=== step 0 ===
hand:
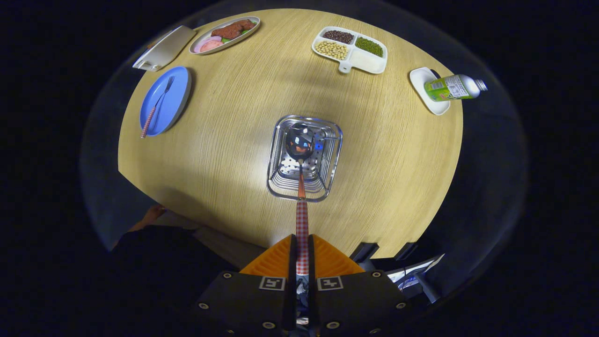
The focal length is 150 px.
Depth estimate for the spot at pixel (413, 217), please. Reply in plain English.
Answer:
From the lens, the spot at pixel (413, 217) is about 12 inches away.
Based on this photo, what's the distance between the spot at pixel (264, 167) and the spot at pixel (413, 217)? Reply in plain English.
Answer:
Measured in 3D, the distance from the spot at pixel (264, 167) to the spot at pixel (413, 217) is 15 inches.
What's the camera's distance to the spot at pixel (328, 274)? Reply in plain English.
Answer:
The z-distance from the camera to the spot at pixel (328, 274) is 3 inches.
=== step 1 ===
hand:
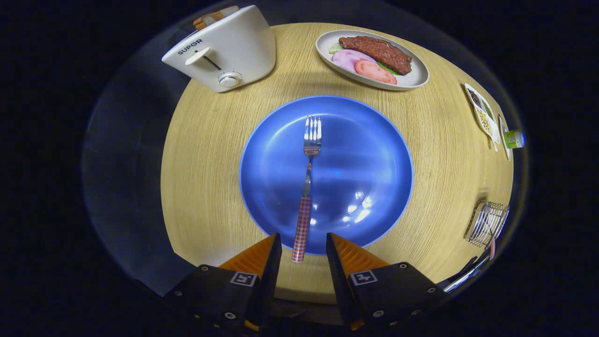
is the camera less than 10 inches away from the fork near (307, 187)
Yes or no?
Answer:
yes
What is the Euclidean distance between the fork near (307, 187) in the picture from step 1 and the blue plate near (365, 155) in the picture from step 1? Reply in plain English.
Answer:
A string stretched from the fork near (307, 187) in the picture from step 1 to the blue plate near (365, 155) in the picture from step 1 would measure 3 inches.
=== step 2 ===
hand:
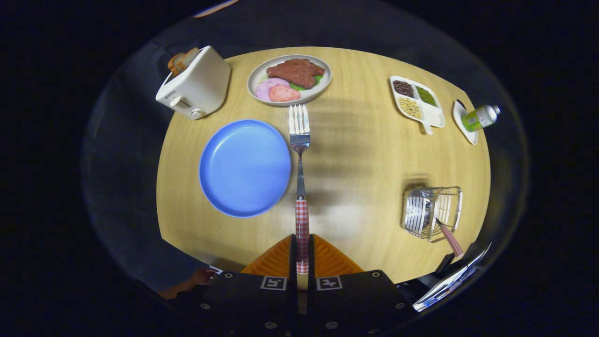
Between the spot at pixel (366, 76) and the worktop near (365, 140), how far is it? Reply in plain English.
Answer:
A straight line from the worktop near (365, 140) to the spot at pixel (366, 76) would be 8 inches long.
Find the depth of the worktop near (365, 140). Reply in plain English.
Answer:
The worktop near (365, 140) has a depth from the camera of 11 inches.
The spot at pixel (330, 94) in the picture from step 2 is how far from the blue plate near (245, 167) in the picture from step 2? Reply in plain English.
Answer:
Measured point to point, the blue plate near (245, 167) in the picture from step 2 and the spot at pixel (330, 94) in the picture from step 2 are 10 inches apart.
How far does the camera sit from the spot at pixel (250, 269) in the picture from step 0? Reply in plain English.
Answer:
In camera coordinates, the spot at pixel (250, 269) in the picture from step 0 has a depth of 3 inches.
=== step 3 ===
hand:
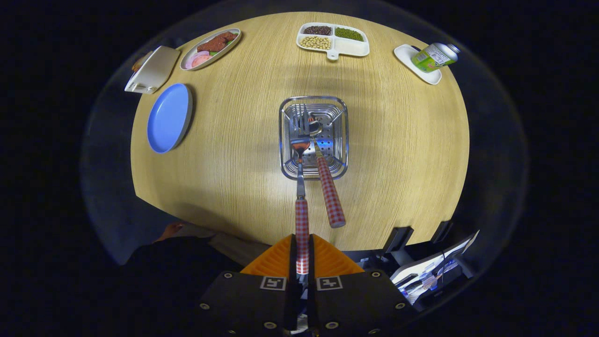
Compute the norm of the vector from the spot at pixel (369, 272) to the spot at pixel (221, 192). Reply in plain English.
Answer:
The distance separating the spot at pixel (369, 272) and the spot at pixel (221, 192) is roughly 13 inches.
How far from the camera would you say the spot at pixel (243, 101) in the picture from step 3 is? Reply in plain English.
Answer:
The z-distance from the camera to the spot at pixel (243, 101) in the picture from step 3 is 10 inches.
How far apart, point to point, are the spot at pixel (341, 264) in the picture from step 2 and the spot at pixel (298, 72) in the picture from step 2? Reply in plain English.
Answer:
Measured point to point, the spot at pixel (341, 264) in the picture from step 2 and the spot at pixel (298, 72) in the picture from step 2 are 16 inches apart.
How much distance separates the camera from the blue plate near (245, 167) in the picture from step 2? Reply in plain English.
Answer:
The blue plate near (245, 167) in the picture from step 2 sits 12 inches from the camera.
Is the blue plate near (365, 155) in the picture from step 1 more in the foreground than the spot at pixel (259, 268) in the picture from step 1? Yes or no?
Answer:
no
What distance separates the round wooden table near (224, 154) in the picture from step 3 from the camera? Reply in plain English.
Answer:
Seen from the camera, the round wooden table near (224, 154) in the picture from step 3 lies at a depth of 11 inches.
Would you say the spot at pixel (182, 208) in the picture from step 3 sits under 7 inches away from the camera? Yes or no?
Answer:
no
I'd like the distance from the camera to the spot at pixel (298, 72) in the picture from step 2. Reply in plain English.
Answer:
The spot at pixel (298, 72) in the picture from step 2 sits 11 inches from the camera.
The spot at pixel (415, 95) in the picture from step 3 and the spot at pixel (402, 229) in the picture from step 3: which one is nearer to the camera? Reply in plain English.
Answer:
When the spot at pixel (415, 95) in the picture from step 3 and the spot at pixel (402, 229) in the picture from step 3 are compared by distance to the camera, the closer is the spot at pixel (415, 95) in the picture from step 3.
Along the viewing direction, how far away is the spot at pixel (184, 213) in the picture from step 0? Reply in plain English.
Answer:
The camera is separated from the spot at pixel (184, 213) in the picture from step 0 by 13 inches.
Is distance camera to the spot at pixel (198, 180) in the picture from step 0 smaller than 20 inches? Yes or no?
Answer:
yes
